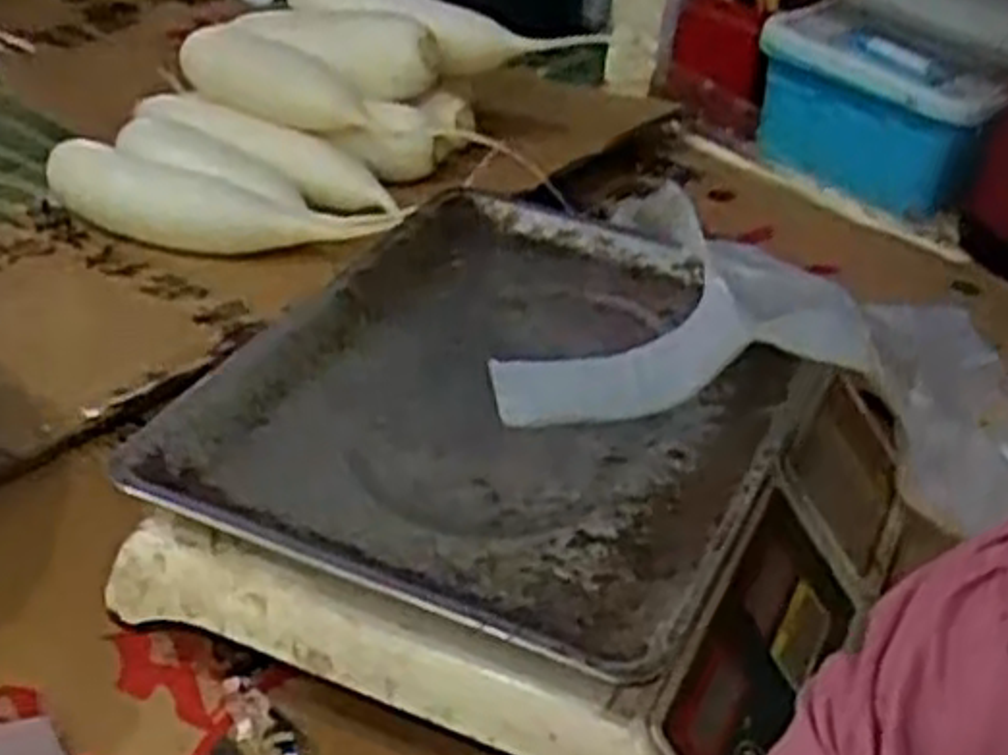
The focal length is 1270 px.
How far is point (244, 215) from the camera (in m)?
0.855
